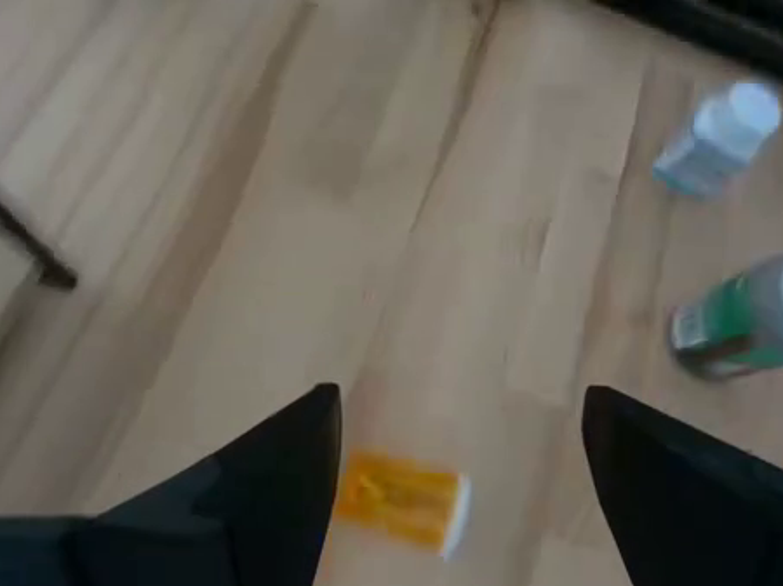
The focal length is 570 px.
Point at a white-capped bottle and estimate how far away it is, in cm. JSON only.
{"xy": [738, 115], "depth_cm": 36.8}
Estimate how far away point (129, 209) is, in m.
0.355
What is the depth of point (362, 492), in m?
0.303
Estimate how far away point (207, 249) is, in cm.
35.7
